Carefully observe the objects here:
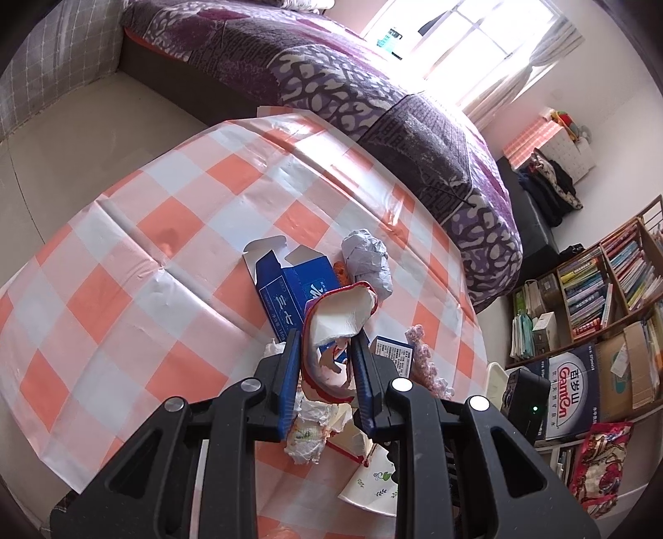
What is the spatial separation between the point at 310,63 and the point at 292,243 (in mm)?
449

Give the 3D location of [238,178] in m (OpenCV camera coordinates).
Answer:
(-0.110, -0.119, 0.289)

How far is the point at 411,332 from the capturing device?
0.939 feet

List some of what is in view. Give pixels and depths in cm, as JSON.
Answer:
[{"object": "orange-and-white checked cloth", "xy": [166, 232], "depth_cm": 21.9}, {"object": "purple cover", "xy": [332, 83], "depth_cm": 43.6}]

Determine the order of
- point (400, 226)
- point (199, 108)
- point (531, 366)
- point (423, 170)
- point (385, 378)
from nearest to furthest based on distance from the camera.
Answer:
point (385, 378)
point (400, 226)
point (423, 170)
point (199, 108)
point (531, 366)

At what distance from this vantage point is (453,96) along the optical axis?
1.750 m

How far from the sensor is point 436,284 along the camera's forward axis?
393mm

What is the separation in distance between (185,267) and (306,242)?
0.467ft

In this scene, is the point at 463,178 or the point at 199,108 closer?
the point at 463,178

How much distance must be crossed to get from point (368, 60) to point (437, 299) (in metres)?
0.860

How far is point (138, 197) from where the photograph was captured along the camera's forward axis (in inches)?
8.38

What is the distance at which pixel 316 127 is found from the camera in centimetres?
42.7

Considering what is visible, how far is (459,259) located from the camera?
1.643 ft

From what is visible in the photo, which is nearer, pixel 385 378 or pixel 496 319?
pixel 385 378

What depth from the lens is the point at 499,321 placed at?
40.60 inches

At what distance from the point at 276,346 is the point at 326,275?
8.5cm

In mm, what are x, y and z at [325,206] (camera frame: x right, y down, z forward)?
(-1, -93, 339)

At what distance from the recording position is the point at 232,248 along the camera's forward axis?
9.88 inches
